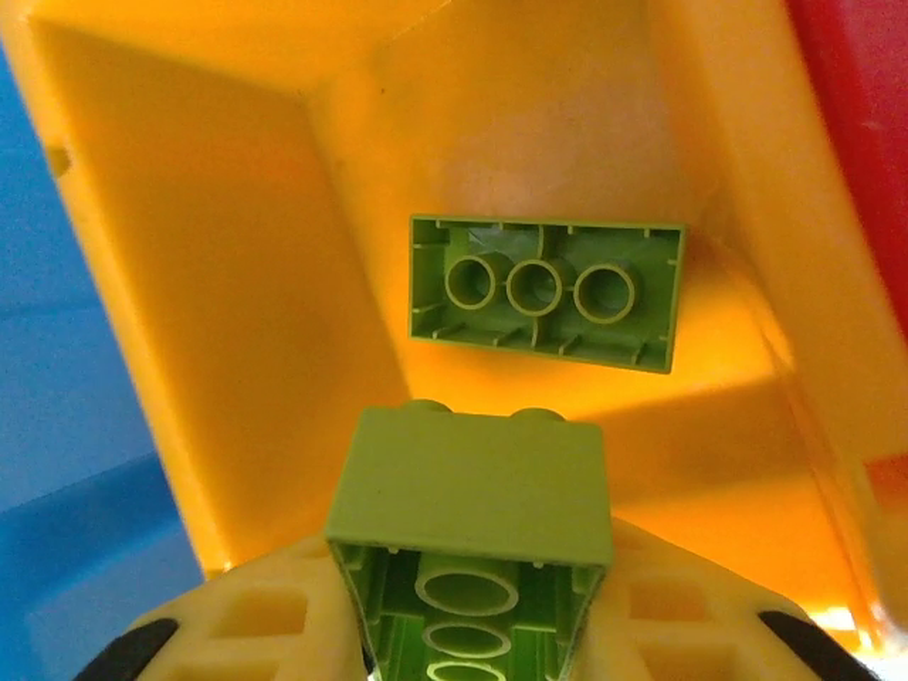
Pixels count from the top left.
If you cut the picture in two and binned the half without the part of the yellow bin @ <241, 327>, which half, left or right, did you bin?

Right

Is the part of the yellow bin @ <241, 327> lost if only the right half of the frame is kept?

Yes

